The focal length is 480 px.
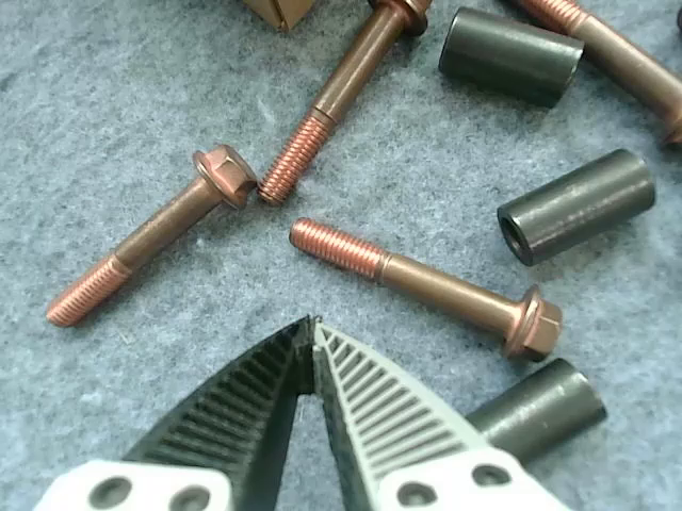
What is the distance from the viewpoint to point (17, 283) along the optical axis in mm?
157

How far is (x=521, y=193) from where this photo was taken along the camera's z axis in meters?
0.14

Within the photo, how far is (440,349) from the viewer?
0.447 feet

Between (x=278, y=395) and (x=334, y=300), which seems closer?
(x=278, y=395)

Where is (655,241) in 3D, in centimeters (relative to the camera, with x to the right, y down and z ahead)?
(8.5, -0.4, 13.1)

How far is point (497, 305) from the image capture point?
0.12 m

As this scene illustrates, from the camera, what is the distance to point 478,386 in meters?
0.13

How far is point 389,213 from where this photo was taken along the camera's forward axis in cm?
14.2

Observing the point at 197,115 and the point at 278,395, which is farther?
the point at 197,115

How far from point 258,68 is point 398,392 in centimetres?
11.0

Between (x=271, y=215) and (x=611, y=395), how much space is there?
107 mm

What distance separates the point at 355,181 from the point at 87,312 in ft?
0.30

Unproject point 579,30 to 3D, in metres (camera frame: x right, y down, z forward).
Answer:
(0.065, -0.062, 0.132)

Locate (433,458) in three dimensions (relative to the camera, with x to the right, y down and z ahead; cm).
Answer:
(1.5, 3.4, 8.0)

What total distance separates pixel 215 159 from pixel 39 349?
8.6 cm

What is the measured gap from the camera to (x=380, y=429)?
8.6 centimetres

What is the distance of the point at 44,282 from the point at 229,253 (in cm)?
6.2

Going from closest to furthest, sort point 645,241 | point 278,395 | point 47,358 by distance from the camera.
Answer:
point 278,395
point 645,241
point 47,358

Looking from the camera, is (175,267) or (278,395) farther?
(175,267)

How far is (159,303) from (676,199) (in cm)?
15.2

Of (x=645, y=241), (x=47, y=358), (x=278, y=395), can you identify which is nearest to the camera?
(x=278, y=395)

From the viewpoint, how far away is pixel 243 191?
138 millimetres

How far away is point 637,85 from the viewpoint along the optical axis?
12.8cm
